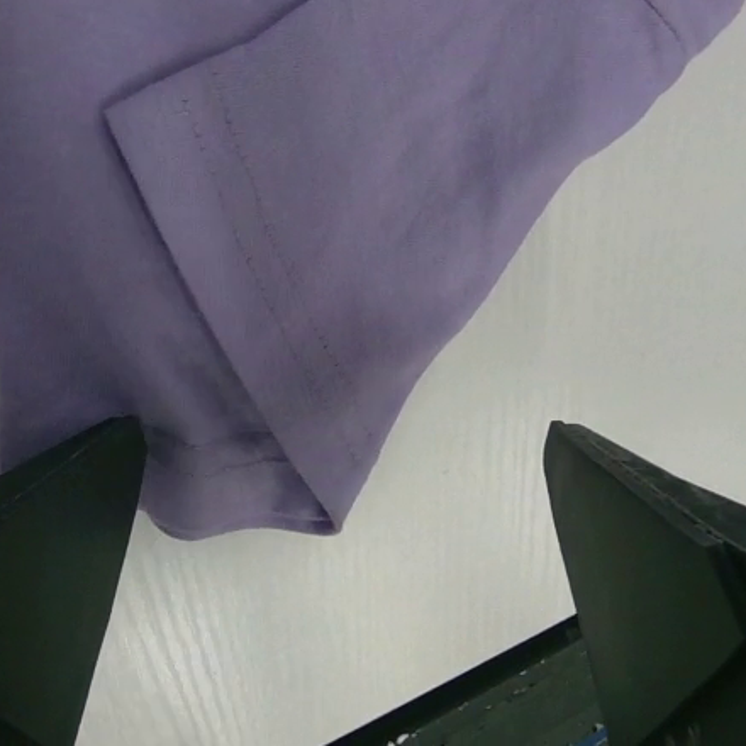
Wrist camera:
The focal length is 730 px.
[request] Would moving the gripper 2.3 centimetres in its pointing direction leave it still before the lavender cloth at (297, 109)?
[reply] yep
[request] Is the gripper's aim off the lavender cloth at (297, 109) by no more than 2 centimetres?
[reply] nope
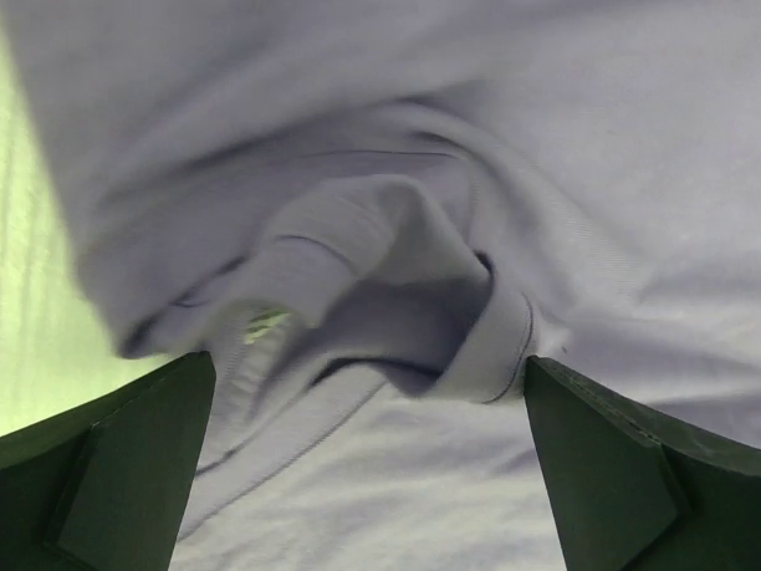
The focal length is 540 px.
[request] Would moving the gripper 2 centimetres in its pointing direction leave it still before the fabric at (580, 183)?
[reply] yep
